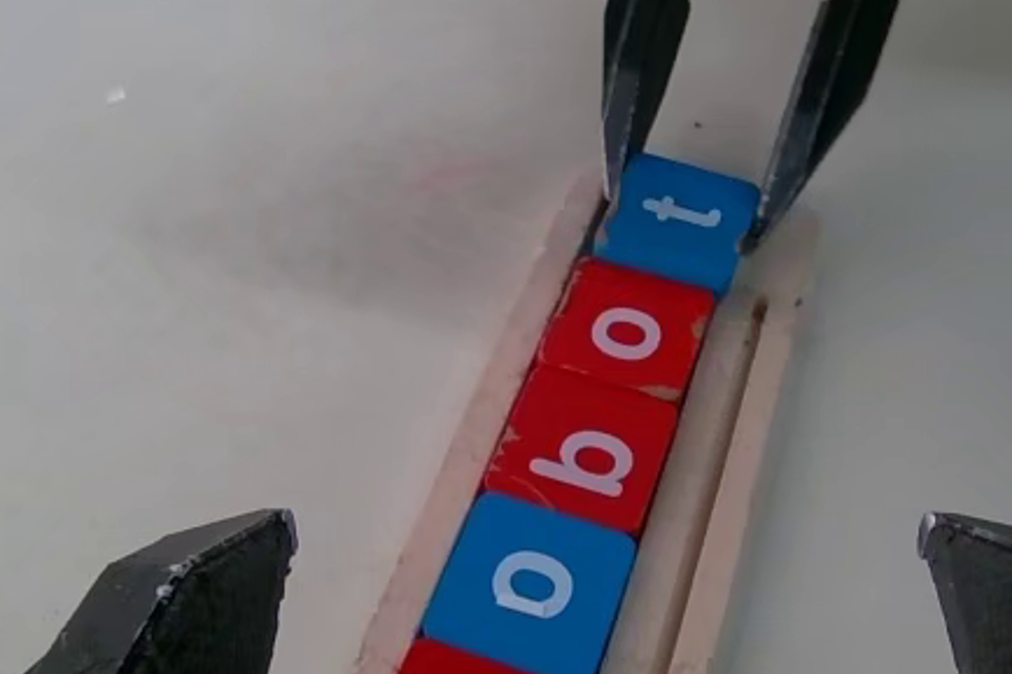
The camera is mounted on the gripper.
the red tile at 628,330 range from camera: 198 mm.
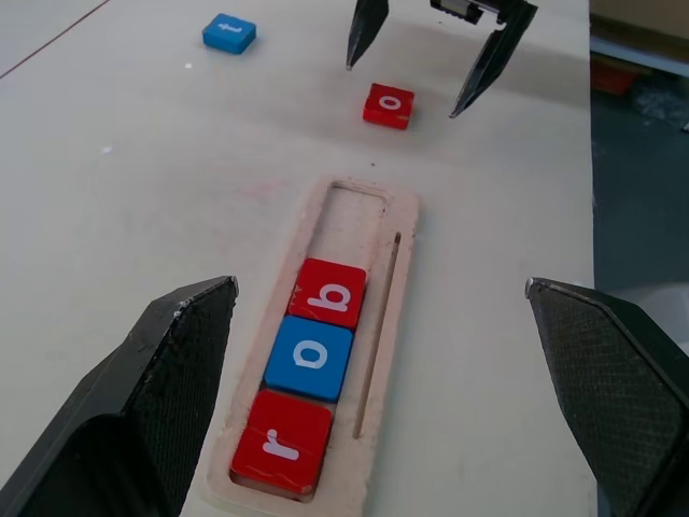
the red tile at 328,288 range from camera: 194 mm.
